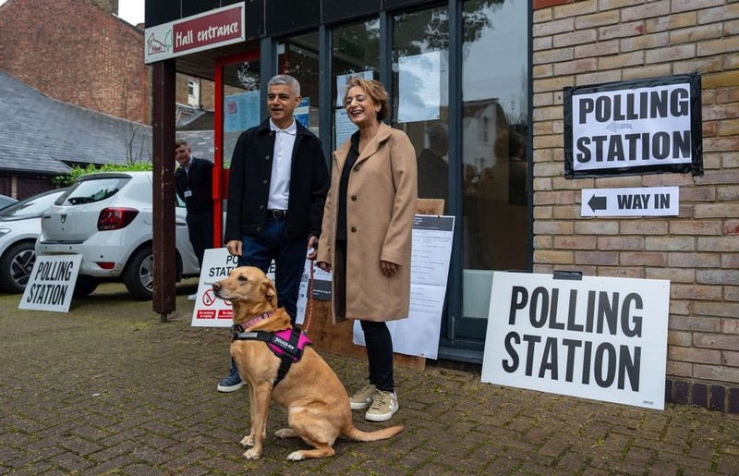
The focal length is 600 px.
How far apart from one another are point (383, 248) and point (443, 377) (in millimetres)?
1510

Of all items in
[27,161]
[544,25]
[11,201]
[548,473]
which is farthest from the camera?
[27,161]

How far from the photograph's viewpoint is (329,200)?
12.8 feet

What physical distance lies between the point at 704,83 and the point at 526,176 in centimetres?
133

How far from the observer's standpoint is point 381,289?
11.6ft

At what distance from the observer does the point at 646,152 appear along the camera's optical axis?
3.98 meters

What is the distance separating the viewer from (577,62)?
4242mm

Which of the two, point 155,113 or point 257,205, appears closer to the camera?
point 257,205

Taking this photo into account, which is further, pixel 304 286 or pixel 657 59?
pixel 304 286

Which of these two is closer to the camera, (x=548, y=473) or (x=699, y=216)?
(x=548, y=473)

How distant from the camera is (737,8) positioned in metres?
3.70

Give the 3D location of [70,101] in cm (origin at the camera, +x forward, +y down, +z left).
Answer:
(3145, -721, 1575)

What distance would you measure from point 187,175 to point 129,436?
495 cm

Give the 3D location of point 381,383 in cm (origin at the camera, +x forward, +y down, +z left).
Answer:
(369, 90, -7)

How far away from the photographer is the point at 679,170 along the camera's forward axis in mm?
3855

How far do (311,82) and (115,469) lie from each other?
402cm

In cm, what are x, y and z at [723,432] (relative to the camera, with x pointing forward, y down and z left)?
(335, 109, -199)

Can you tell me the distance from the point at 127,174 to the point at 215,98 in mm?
2090

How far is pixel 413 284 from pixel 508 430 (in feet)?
5.46

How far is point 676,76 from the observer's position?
12.7 feet

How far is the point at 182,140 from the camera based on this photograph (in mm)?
7746

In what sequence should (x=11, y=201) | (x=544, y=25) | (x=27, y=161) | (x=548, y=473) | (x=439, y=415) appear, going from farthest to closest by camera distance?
(x=27, y=161) > (x=11, y=201) > (x=544, y=25) > (x=439, y=415) > (x=548, y=473)

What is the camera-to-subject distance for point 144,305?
7930mm
